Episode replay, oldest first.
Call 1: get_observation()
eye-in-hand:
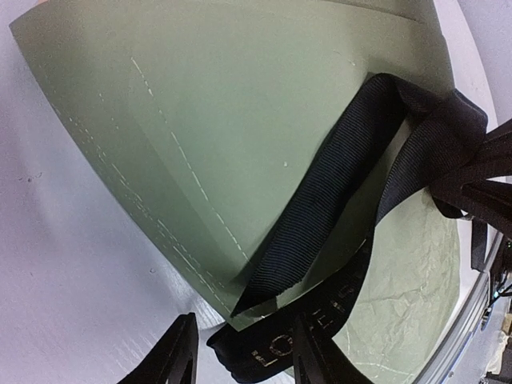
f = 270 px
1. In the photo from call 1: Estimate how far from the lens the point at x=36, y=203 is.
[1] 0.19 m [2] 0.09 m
2
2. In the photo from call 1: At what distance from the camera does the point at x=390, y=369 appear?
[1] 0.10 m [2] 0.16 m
2
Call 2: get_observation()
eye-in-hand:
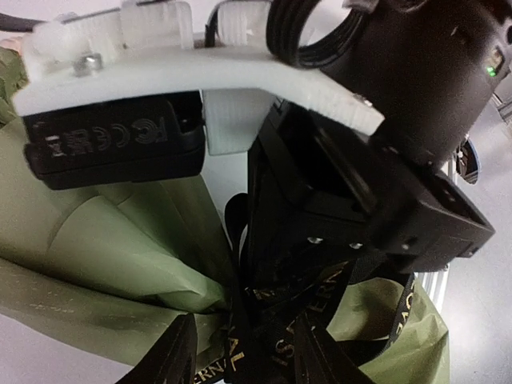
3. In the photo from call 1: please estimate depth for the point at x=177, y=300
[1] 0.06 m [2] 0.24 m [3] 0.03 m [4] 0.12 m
4
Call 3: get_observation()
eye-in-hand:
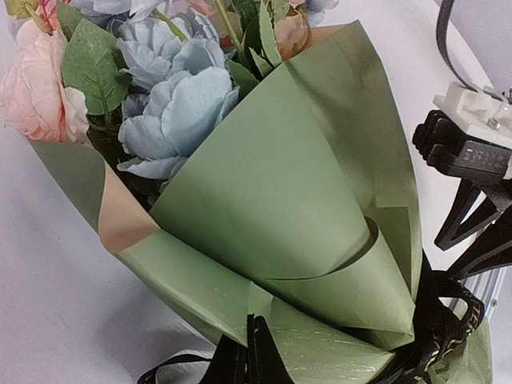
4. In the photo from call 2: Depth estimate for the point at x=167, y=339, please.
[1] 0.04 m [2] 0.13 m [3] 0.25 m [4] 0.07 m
4
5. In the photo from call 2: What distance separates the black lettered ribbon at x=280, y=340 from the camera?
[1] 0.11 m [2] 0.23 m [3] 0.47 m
1
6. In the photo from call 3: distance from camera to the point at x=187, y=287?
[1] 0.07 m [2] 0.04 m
1
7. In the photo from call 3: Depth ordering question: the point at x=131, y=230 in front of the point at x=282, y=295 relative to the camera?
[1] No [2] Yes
2
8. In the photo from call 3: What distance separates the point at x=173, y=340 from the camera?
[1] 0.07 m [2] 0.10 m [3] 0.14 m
3
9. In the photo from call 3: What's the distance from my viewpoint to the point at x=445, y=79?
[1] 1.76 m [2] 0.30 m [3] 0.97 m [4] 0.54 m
2
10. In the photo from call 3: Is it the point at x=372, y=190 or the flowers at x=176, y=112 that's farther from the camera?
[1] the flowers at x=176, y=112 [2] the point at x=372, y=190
2
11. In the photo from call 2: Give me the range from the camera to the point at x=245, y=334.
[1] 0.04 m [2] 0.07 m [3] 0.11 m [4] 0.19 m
3
